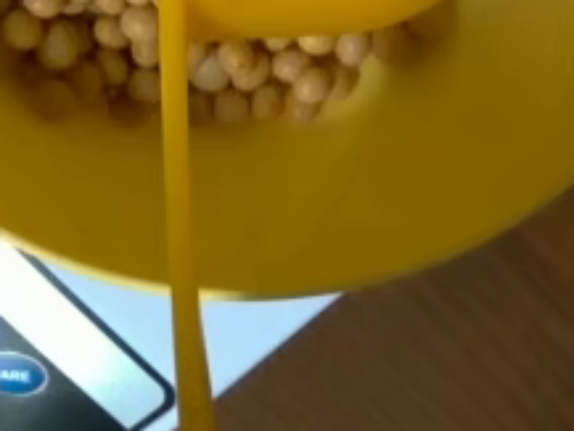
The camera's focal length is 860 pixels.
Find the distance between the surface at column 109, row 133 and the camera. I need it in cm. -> 12.8
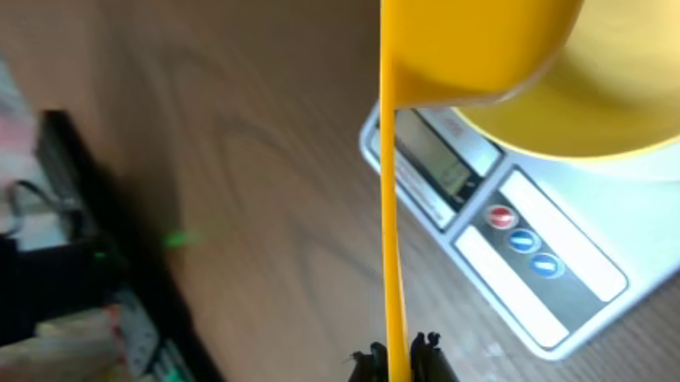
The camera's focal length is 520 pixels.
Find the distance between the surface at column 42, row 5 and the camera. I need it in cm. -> 60.2
